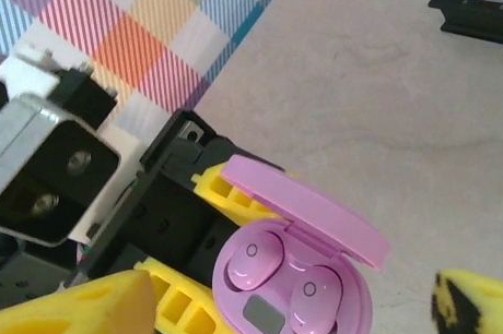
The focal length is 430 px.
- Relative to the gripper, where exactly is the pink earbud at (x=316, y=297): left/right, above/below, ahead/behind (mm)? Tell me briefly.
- Estimate: 8 millimeters right, 30 millimeters down and 26 millimeters forward.
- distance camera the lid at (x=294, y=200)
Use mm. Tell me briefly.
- 115 millimeters from the camera.
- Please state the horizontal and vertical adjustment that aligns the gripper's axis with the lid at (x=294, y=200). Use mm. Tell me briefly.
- Roughly 1 millimeter right and 5 millimeters up.
